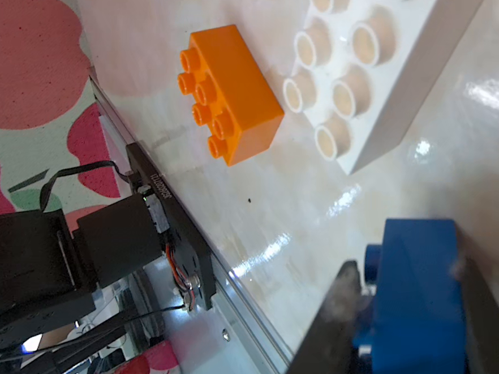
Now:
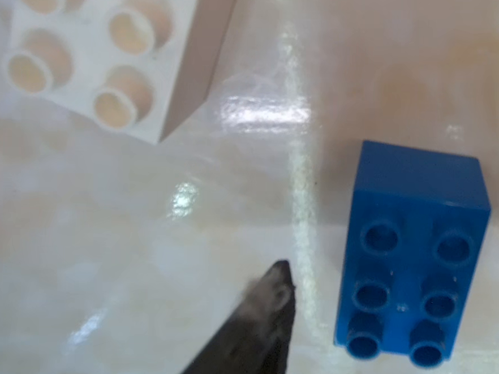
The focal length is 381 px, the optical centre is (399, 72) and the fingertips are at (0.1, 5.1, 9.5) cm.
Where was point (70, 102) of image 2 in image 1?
[312, 120]
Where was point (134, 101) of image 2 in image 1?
[337, 144]
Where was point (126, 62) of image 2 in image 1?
[339, 115]
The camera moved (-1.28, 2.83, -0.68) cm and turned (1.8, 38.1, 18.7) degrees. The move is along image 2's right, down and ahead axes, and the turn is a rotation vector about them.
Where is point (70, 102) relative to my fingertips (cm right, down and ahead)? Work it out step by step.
Match in image 1: (312, 120)
Lens distortion: small
Without the rotation = (312, 120) rotated by (-1.8, -38.1, -18.7) degrees = (-24, 256)
Parallax in y = 256 - 102 = 154 px
Pixels from centre = 256 - 72 = 184 px
Depth = (focal length * move down - pixels from centre * move ahead) / parallax = (381 * 2.83 - 184 * (-0.68)) / 154 = (1078.23 - (-125.12)) / 154 = 1203.35 / 154 = 7.8 cm
Right of the camera = (x - centre x) * depth / focal length = (70 - 399) * 7.8 / 381 = -6.7 cm
Down from the camera = (y - centre y) * depth / focal length = (102 - 72) * 7.8 / 381 = 0.6 cm
Offset = (right, down, depth) - fingertips = (-6.7, 0.6, 7.8) - (0.1, 5.1, 9.5) = (-6.8, -4.5, -1.7) cm
Would the fingertips close on that exact spot? no
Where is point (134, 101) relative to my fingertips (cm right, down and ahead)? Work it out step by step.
Match in image 1: (337, 144)
Lens distortion: small
Without the rotation = (337, 144) rotated by (-1.8, -38.1, -18.7) degrees = (40, 266)
Parallax in y = 266 - 101 = 165 px
Pixels from centre = 266 - 72 = 194 px
Depth = (focal length * move down - pixels from centre * move ahead) / parallax = (381 * 2.83 - 194 * (-0.68)) / 165 = (1078.23 - (-131.92)) / 165 = 1210.15 / 165 = 7.3 cm
Right of the camera = (x - centre x) * depth / focal length = (134 - 399) * 7.3 / 381 = -5.1 cm
Down from the camera = (y - centre y) * depth / focal length = (101 - 72) * 7.3 / 381 = 0.6 cm
Offset = (right, down, depth) - fingertips = (-5.1, 0.6, 7.3) - (0.1, 5.1, 9.5) = (-5.2, -4.5, -2.2) cm
Would the fingertips close on that exact spot? no
